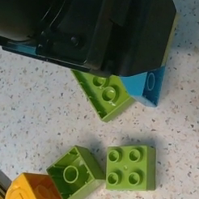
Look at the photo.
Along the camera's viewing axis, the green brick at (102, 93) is 25.7 cm out.
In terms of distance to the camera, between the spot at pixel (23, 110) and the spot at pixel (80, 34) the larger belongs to the spot at pixel (23, 110).
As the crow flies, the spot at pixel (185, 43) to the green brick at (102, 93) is 7.7 cm.
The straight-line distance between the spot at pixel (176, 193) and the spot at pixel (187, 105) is 6.6 cm.
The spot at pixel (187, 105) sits 23.2 cm from the camera.
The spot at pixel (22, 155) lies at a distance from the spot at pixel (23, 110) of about 4.3 cm.
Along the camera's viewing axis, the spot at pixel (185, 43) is 24.7 cm out.
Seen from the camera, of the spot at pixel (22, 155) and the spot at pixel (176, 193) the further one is the spot at pixel (22, 155).
